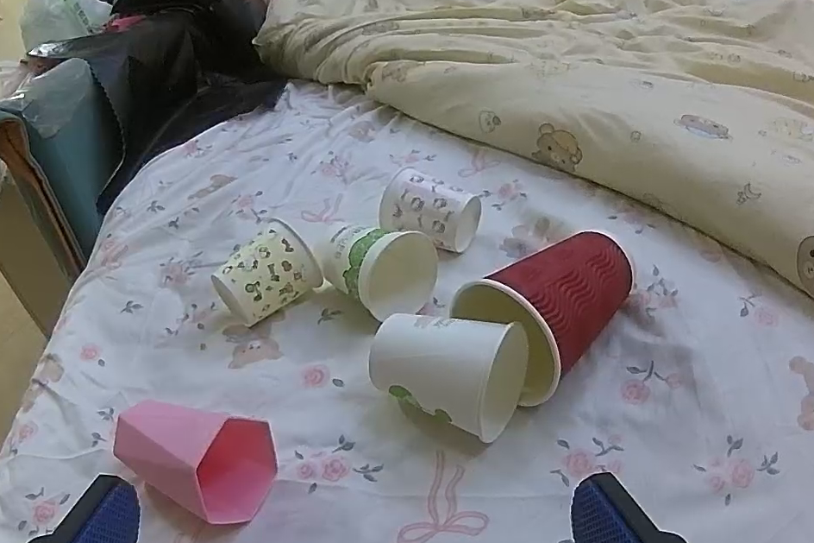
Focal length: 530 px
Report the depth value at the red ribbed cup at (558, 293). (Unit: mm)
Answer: The red ribbed cup at (558, 293) sits about 305 millimetres away.
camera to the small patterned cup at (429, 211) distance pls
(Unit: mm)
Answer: Somewhere near 441 millimetres.
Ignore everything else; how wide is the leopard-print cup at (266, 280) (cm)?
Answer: Just about 7.8 centimetres.
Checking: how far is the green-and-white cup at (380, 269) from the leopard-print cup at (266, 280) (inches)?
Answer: ~3.7 inches
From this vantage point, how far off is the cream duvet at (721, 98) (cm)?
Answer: It's roughly 43.5 centimetres from the lens.
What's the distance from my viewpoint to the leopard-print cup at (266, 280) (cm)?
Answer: Estimated at 41.1 centimetres.
